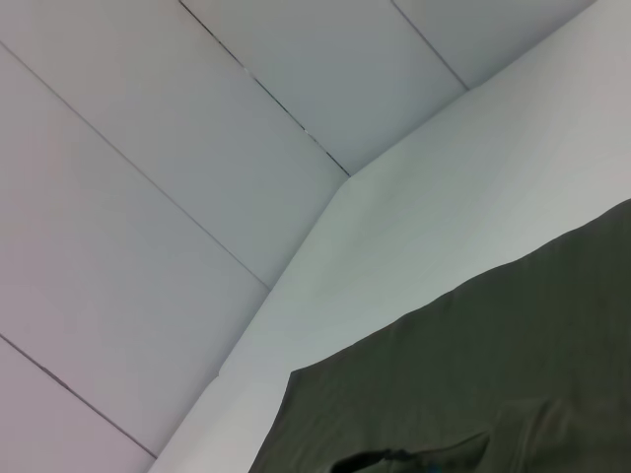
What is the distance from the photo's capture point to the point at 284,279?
4.003 ft

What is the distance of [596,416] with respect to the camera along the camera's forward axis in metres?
0.340

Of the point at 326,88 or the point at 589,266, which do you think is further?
the point at 326,88

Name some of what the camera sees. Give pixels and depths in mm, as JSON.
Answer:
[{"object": "shirt", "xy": [472, 385], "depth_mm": 453}]

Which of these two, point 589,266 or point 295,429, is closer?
point 589,266

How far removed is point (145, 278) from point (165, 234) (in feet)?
0.313

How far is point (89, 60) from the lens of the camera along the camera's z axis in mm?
1115

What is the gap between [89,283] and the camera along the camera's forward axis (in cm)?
100.6

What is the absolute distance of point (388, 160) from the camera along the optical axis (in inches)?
49.86

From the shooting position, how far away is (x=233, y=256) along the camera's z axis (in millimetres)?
1190

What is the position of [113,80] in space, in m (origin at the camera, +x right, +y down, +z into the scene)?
(-0.390, -0.302, 1.137)

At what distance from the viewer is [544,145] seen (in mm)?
677

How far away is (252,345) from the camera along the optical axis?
40.95 inches

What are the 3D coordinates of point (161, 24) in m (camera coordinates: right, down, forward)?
(-0.326, -0.443, 1.234)

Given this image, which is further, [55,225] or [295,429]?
[55,225]

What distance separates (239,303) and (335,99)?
1.575 ft

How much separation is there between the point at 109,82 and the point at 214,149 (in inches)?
9.10

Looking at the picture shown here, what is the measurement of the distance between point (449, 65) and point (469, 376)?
2.653 ft
